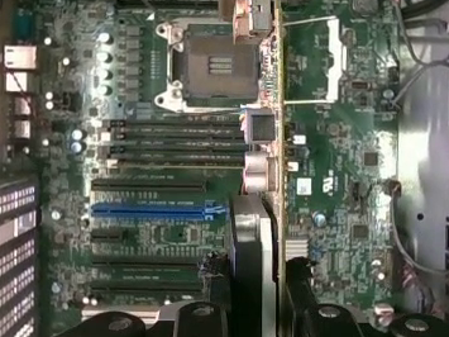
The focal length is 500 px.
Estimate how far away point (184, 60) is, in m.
0.40
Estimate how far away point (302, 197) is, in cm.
39.8
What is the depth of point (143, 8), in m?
0.40
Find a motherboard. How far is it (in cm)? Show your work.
Location: (167, 117)
Opposite edges: (37, 143), (396, 138)
Size in pixels = √((396 − 37)² + (143 − 138)²) = 359 px
Actual size ≈ 28.6 cm
Depth = focal length × actual size / size in pixels = 500 × 28.6 / 359 = 39.8 cm
